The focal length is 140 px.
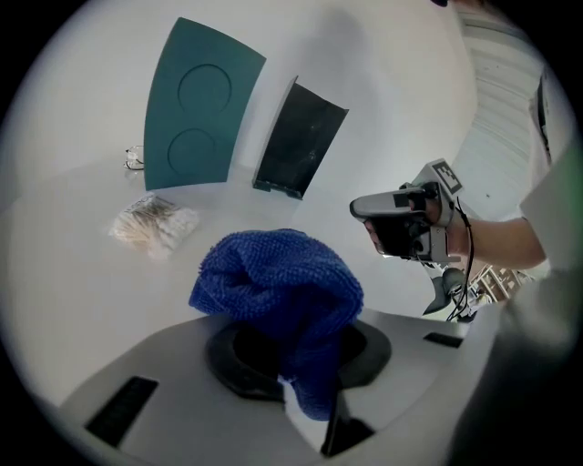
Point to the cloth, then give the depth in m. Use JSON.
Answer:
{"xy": [278, 282], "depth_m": 0.064}

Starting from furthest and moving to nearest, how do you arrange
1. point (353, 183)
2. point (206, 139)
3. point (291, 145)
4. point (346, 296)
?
1. point (353, 183)
2. point (291, 145)
3. point (206, 139)
4. point (346, 296)

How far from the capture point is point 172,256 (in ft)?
0.36

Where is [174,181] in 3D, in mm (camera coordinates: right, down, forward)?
(-186, -78, 173)

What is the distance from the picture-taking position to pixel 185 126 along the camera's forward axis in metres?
0.13

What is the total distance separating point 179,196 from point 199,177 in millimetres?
50

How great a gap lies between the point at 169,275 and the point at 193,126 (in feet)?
0.64

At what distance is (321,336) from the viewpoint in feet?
0.20

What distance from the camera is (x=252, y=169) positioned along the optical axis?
0.37 metres

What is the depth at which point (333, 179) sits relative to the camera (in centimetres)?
51.9

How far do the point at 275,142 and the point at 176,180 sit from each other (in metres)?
0.20

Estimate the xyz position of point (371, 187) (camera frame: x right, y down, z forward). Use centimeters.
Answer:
(38.6, -21.1, 59.6)

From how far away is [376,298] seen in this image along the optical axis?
18.6 cm

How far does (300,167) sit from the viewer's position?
317 millimetres

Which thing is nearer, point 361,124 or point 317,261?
point 317,261

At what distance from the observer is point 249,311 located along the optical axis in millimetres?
63

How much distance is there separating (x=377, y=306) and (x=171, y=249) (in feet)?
0.89
